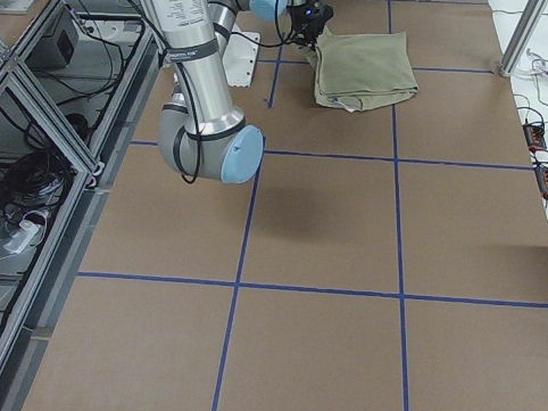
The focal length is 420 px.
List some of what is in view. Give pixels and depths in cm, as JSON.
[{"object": "black control box", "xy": [55, 50], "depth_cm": 242.2}, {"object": "orange black electronics board", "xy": [534, 132], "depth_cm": 137.3}, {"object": "aluminium frame rack", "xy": [42, 125], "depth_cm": 177.7}, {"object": "white power strip", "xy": [26, 231], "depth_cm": 184.9}]
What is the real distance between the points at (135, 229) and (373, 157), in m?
0.685
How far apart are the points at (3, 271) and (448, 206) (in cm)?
183.5
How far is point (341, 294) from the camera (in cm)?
100.6
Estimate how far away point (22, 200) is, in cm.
194.9
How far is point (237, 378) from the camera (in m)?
0.905
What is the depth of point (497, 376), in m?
0.907
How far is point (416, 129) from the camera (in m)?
1.305
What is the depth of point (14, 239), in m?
1.837
